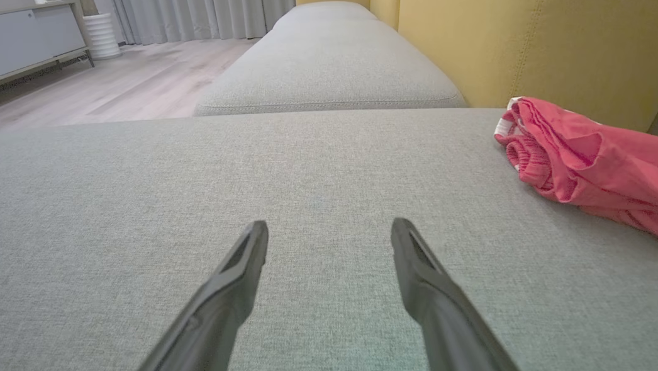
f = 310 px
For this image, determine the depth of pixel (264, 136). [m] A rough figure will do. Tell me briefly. The z-distance from the camera to pixel (264, 136) is 0.35 m.
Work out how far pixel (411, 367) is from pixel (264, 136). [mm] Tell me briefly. Taking depth into account, pixel (411, 367) and pixel (264, 136) are 271 mm apart.
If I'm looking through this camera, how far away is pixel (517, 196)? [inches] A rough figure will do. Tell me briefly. From the viewpoint of this photo, pixel (517, 196) is 10 in away.
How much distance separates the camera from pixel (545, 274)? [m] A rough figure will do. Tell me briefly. Seen from the camera, pixel (545, 274) lies at a depth of 0.18 m.
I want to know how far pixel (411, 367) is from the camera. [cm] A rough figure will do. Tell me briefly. In this image, the depth of pixel (411, 367) is roughly 14 cm.
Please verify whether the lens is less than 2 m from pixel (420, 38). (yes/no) yes
